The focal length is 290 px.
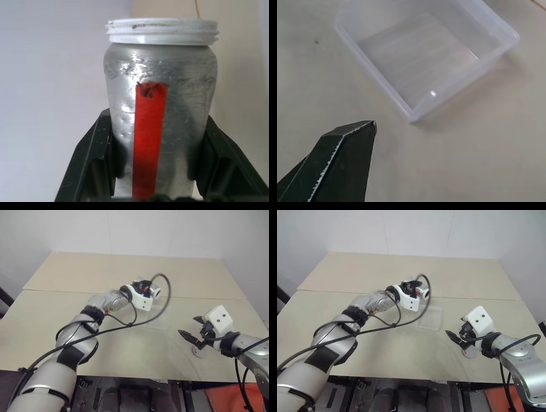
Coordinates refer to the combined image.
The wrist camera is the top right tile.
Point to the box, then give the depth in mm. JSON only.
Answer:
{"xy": [428, 36], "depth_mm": 267}

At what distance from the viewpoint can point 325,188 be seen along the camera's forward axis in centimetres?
6.4

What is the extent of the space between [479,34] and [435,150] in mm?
127

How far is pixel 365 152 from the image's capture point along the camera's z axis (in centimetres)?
9.2

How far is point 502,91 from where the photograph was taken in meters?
0.246

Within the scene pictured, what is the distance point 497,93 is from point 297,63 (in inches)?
6.45

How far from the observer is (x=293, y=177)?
0.216 feet

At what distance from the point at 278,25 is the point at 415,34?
115mm

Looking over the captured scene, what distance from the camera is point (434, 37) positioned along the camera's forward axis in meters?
0.267

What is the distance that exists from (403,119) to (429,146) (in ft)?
0.095

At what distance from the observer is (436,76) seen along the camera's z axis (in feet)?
0.806

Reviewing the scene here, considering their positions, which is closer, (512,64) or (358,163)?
(358,163)

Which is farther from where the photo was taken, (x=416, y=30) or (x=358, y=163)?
(x=416, y=30)

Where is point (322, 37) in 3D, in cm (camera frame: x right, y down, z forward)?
(-7.3, -5.3, 24.8)

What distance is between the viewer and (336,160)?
70mm

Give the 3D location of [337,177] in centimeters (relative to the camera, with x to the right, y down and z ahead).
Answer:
(-1.7, 1.8, 6.9)

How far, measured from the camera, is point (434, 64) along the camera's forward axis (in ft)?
0.827
